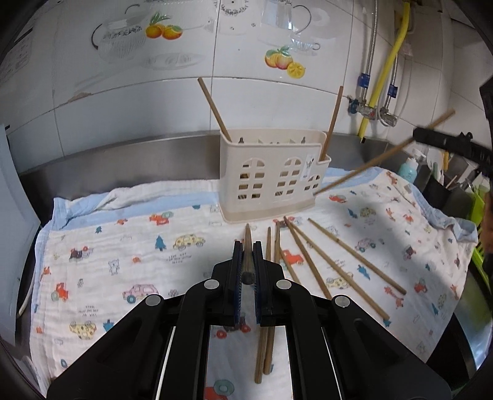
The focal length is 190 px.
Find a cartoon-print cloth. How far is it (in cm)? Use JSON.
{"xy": [96, 270], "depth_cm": 20.2}
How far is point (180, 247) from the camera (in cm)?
26.6
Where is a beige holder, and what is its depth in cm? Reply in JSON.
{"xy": [273, 172], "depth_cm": 27.8}
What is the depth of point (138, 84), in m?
0.25
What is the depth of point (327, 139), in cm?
32.1
